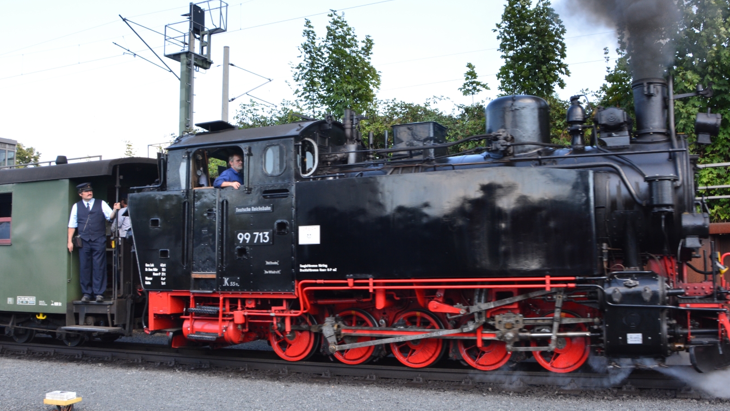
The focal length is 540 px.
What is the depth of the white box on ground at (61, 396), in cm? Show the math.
Endpoints: (45, 394), (76, 396)
Real size ~ 25.9 cm
Size in pixels = sqrt((76 - 45)**2 + (396 - 394)**2) = 31 px
Depth = focal length * real size / size in pixels = 540 * 25.9 / 31 = 451.2 cm
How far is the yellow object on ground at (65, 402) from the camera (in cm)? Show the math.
Endpoints: (43, 402), (81, 400)
Real size ~ 31.1 cm
Size in pixels = sqrt((81 - 43)**2 + (402 - 400)**2) = 38 px
Depth = focal length * real size / size in pixels = 540 * 31.1 / 38 = 441.9 cm
